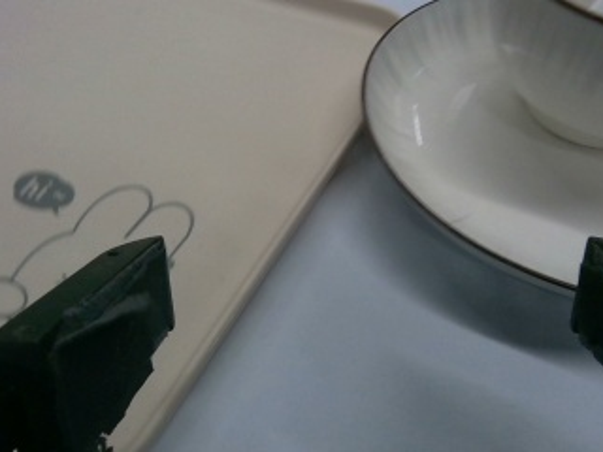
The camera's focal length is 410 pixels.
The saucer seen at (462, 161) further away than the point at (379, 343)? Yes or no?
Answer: yes
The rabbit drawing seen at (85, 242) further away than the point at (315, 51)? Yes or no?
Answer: no
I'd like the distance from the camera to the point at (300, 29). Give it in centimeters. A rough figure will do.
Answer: 25 centimeters
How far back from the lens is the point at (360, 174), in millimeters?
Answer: 184 millimeters
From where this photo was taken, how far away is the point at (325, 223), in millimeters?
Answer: 172 millimeters
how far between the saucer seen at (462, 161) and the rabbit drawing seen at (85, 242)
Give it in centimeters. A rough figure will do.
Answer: 16 centimeters
